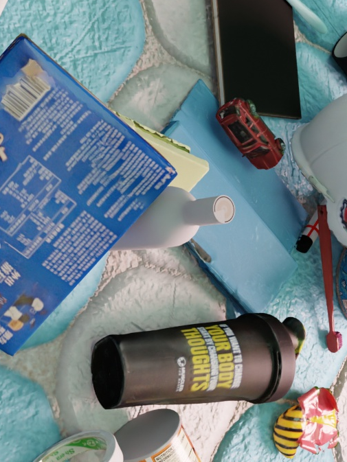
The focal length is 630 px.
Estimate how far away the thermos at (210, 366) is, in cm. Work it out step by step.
Edges: (90, 363), (297, 355)
True span across the line of sight ≈ 21.0 cm
Span in the image = √((297 − 90)² + (363 − 355)²) = 207 px
Depth = focal length × true span / span in the image = 630 × 21.0 / 207 = 63.9 cm
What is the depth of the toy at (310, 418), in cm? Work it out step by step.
Edges: (314, 387), (314, 453)
True span across the line of sight ≈ 7.9 cm
Span in the image = 453 − 387 = 66 px
Depth = focal length × true span / span in the image = 630 × 7.9 / 66 = 75.4 cm
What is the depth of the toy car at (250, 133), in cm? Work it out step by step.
Edges: (225, 103), (276, 165)
True span across the line of sight ≈ 9.0 cm
Span in the image = √((276 − 225)² + (165 − 103)²) = 80 px
Depth = focal length × true span / span in the image = 630 × 9.0 / 80 = 70.9 cm
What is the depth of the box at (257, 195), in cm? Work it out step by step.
Edges: (165, 128), (287, 281)
True span across the line of sight ≈ 21.9 cm
Span in the image = √((287 − 165)² + (281 − 128)²) = 196 px
Depth = focal length × true span / span in the image = 630 × 21.9 / 196 = 70.4 cm
